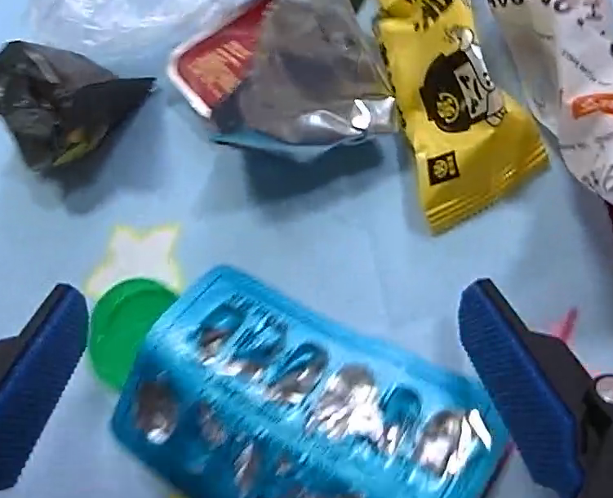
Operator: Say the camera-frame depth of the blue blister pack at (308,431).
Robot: roughly 120 mm
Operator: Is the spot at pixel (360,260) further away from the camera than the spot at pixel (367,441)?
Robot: yes
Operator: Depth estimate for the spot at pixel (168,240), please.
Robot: roughly 167 mm
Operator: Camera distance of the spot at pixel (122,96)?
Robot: roughly 176 mm
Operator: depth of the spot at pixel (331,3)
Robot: roughly 126 mm
